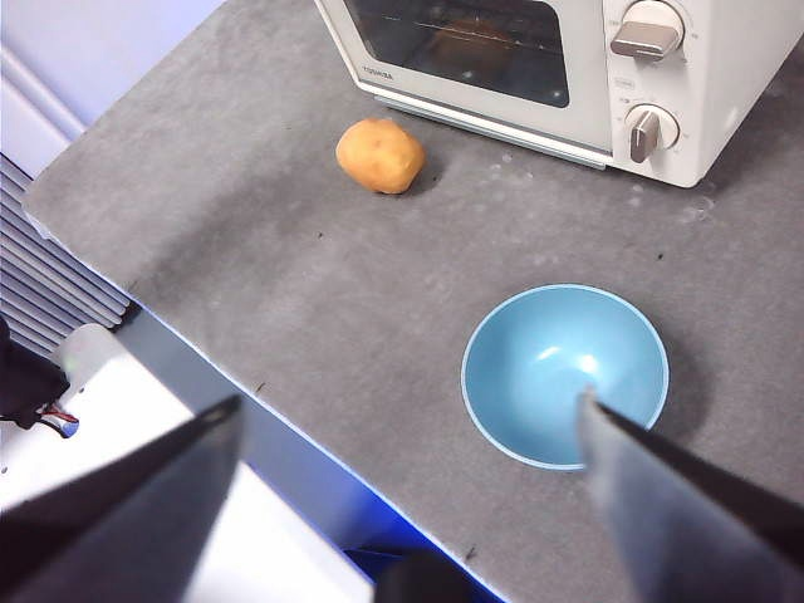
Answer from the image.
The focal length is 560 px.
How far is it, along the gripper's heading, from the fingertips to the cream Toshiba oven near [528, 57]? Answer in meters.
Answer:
0.331
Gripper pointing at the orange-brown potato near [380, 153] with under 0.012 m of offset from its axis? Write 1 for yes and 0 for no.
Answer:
0
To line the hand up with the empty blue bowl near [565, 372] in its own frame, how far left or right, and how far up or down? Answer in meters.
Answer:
0.108 to the right, 0.119 down
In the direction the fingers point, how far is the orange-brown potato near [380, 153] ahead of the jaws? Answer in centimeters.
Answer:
39.4
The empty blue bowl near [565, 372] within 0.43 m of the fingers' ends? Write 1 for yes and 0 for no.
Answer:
1
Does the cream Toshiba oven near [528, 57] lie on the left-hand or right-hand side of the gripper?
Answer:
right
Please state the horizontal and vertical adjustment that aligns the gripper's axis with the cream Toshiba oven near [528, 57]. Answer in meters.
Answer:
0.085 to the right, 0.087 up
